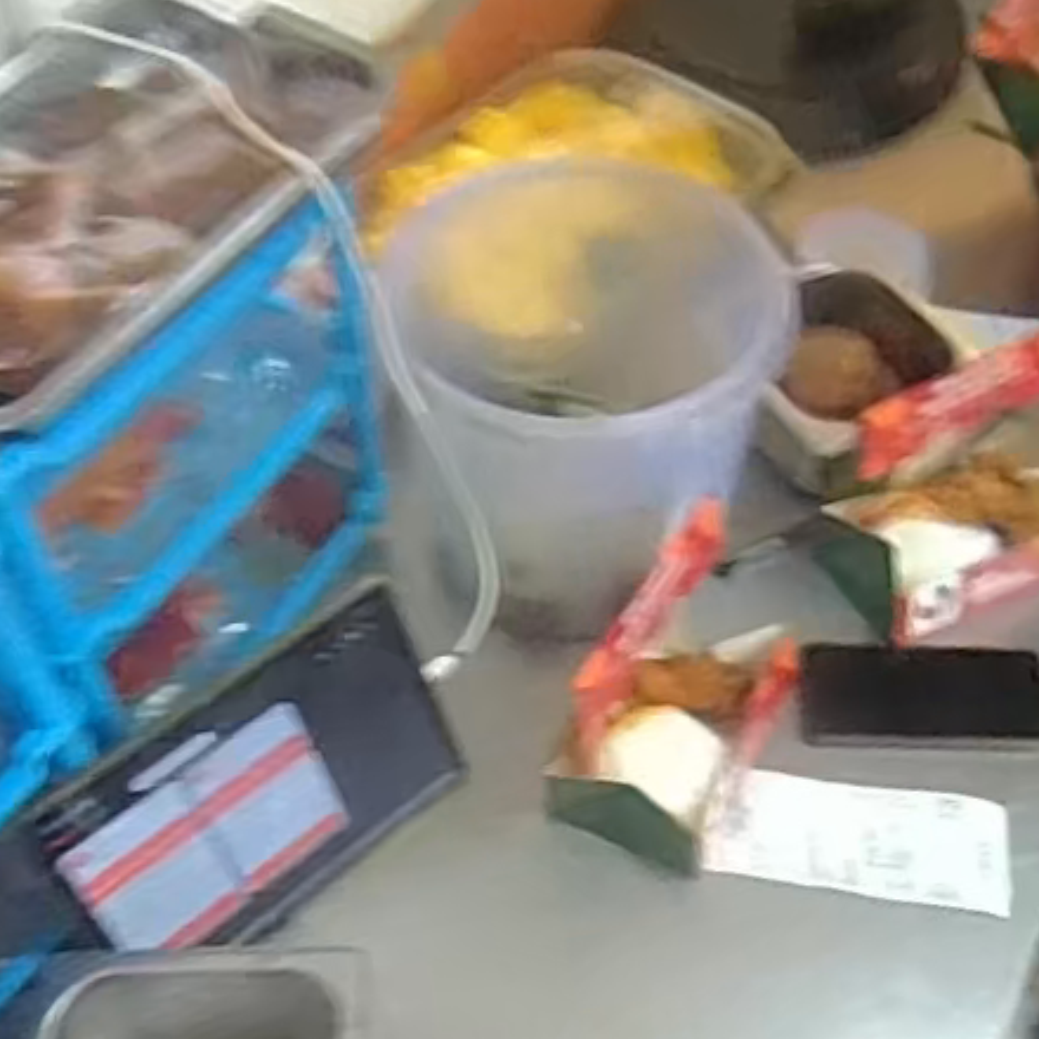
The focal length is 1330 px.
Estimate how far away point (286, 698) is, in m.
0.791
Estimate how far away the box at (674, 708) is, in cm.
84.2
